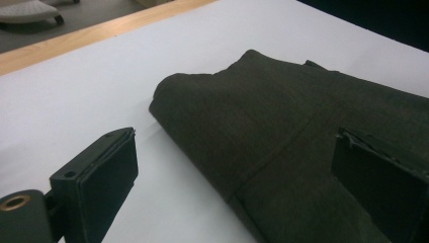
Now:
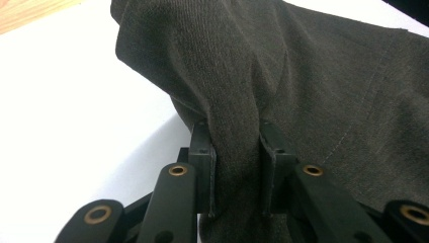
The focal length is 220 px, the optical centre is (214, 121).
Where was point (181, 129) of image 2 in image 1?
hidden
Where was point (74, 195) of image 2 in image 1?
hidden
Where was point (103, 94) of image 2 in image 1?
[126, 91]
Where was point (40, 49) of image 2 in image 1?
[85, 63]
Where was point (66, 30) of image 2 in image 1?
[104, 52]
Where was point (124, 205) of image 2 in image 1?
hidden
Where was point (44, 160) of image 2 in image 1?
[77, 132]
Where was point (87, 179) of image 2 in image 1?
hidden
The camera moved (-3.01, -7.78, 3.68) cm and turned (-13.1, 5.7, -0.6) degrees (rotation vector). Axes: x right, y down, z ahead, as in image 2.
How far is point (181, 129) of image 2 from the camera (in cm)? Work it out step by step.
Match in image 1: hidden, so can't triangulate
Depth ≈ 22.3 cm
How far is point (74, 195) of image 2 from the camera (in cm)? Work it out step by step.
Match in image 1: hidden, so can't triangulate
Depth ≈ 18.2 cm
